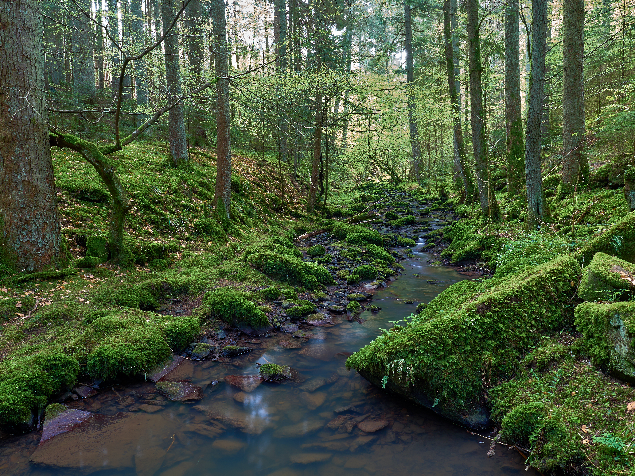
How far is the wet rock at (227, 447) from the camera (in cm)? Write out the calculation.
Endpoints: (211, 445), (246, 445)
Actual size ≈ 36.2 cm
Size in pixels = 246 − 211 = 35 px
Focal length ≈ 340 px
Distance = focal length × actual size ÷ size in pixels = 340 × 36.2 ÷ 35 = 351.7 cm
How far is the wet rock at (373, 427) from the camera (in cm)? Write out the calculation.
Endpoints: (357, 425), (388, 424)
Actual size ≈ 33.7 cm
Size in pixels = √((388 − 357)² + (425 − 424)²) = 31 px
Distance = focal length × actual size ÷ size in pixels = 340 × 33.7 ÷ 31 = 369.6 cm
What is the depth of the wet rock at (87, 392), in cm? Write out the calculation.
Endpoints: (73, 391), (98, 391)
Actual size ≈ 29.4 cm
Size in pixels = 98 − 73 = 25 px
Distance = focal length × actual size ÷ size in pixels = 340 × 29.4 ÷ 25 = 399.8 cm
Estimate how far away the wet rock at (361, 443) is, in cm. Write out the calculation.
Endpoints: (349, 449), (376, 435)
Actual size ≈ 31.4 cm
Size in pixels = √((376 − 349)² + (449 − 435)²) = 30 px
Distance = focal length × actual size ÷ size in pixels = 340 × 31.4 ÷ 30 = 355.9 cm
